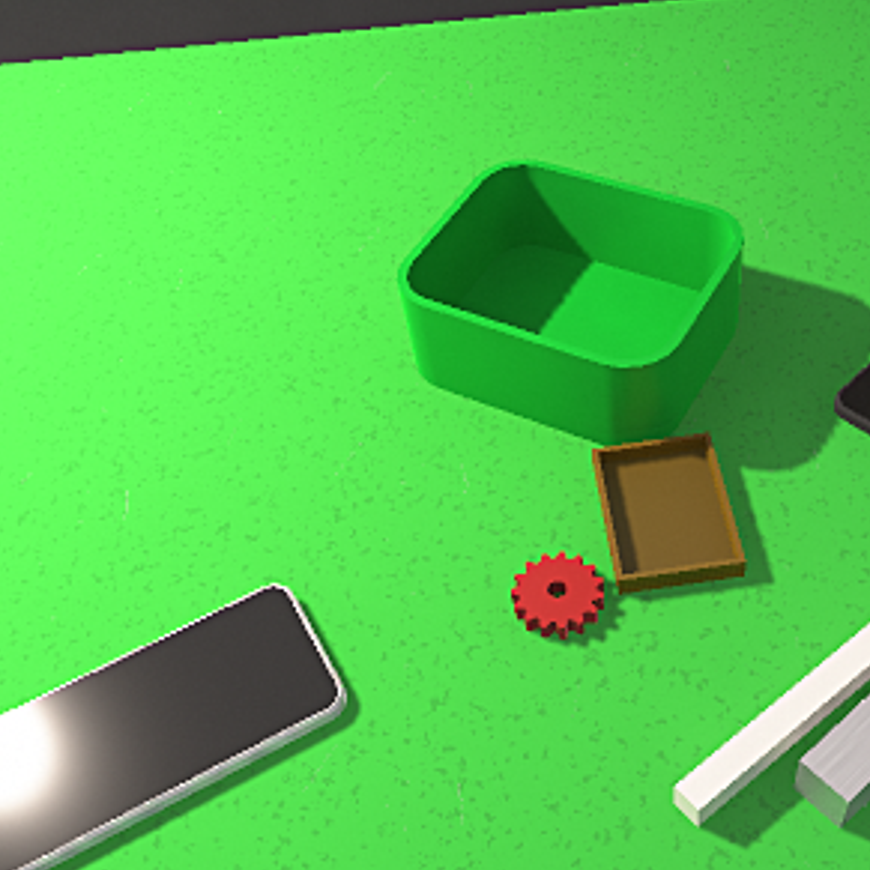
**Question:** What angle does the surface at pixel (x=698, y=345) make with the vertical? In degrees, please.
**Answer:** Approx. 1°

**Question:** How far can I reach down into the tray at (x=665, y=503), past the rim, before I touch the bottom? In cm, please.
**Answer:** Approx. 0.8 centimeters

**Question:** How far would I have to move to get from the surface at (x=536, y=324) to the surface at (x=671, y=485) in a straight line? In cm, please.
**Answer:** Approx. 12.5 centimeters

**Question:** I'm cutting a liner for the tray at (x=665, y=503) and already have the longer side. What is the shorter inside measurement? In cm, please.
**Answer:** Approx. 4.9 centimeters

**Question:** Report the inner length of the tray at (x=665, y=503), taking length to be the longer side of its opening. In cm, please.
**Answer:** Approx. 6.8 centimeters

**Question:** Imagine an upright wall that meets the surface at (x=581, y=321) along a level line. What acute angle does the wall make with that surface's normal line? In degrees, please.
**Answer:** Approx. 0°

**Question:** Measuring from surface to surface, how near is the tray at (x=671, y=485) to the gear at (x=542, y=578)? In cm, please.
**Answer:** Approx. 0.6 centimeters

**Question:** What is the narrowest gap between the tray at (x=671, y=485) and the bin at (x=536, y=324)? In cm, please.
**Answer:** Approx. 0.5 centimeters

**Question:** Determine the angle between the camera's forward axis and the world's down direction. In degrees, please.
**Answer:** Approx. 43°

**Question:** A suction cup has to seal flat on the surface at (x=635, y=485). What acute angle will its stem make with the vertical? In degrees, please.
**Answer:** Approx. 0°

